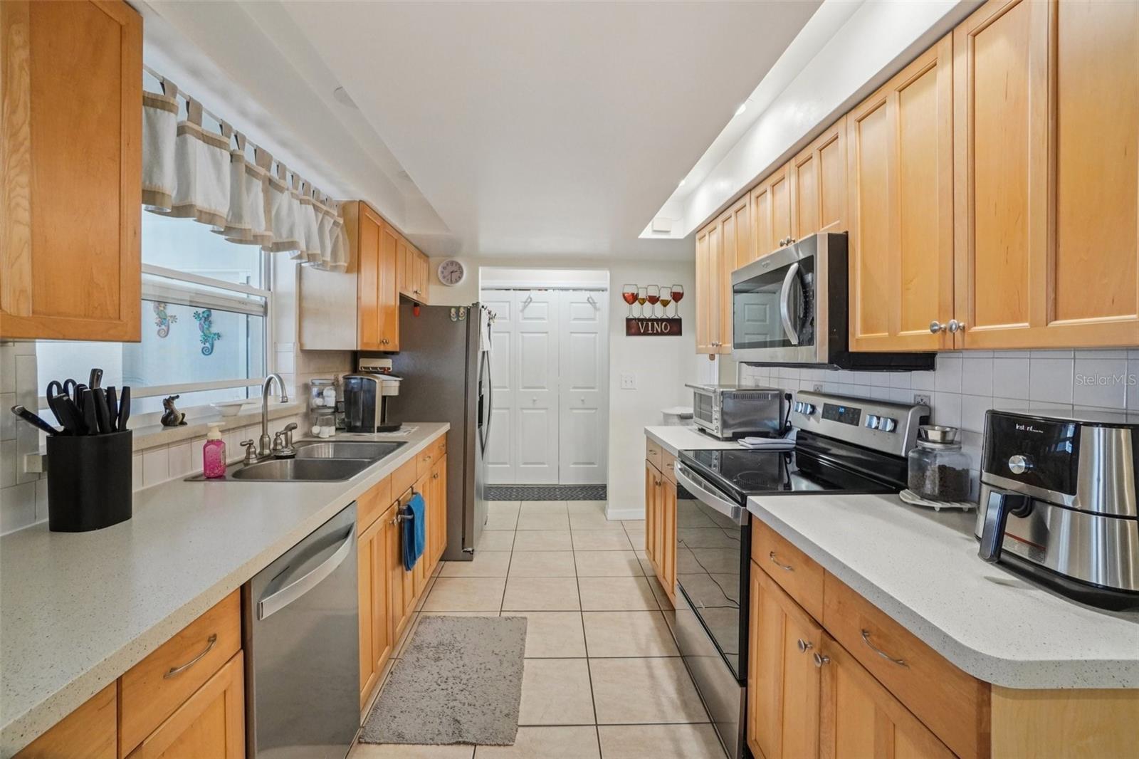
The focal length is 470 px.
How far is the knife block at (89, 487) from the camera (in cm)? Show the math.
Edge pixels: (88, 435), (88, 532)
Physical size ≈ 24.7 cm
Size in the image = 532 − 435 = 97 px
Depth = focal length × physical size / size in the image = 470 × 24.7 / 97 = 119.7 cm
